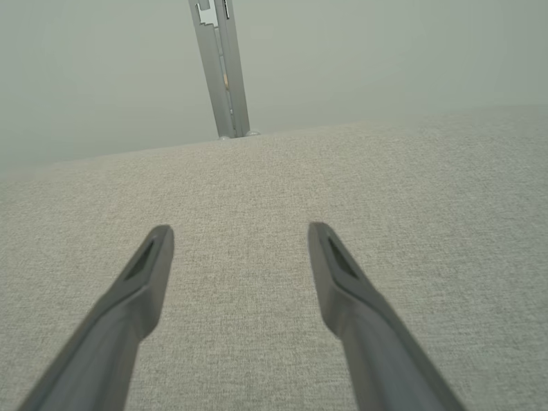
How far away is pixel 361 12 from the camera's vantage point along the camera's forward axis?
65.7 centimetres

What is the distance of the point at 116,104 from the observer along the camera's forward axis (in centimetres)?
71.0

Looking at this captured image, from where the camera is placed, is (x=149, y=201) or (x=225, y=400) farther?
(x=149, y=201)

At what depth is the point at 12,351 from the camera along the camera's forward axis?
0.669ft

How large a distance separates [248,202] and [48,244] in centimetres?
18.6

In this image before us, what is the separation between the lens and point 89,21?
0.61 m

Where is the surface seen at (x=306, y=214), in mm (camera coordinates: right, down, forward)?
(26, 7, 288)

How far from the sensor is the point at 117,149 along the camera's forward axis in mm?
768

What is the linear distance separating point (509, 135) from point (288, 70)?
0.44 metres

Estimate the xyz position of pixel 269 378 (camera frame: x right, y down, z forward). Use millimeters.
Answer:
(-3, 94, 186)

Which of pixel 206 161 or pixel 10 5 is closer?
pixel 206 161

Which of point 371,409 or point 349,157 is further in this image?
point 349,157

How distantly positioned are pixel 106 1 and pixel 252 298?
65.2 centimetres

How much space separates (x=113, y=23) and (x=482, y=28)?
2.299 feet

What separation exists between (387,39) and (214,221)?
1.915 ft

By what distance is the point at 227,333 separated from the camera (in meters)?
0.21

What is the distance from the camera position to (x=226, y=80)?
70.9cm

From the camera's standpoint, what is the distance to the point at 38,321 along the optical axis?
0.22 m

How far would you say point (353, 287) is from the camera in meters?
0.08

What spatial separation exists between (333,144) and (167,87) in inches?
17.99

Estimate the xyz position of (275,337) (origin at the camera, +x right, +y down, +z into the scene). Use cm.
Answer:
(0.0, 7.8, 20.4)

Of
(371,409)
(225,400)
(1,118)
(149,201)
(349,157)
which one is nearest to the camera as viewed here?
(371,409)

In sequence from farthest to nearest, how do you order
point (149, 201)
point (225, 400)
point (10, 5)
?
point (10, 5) > point (149, 201) > point (225, 400)
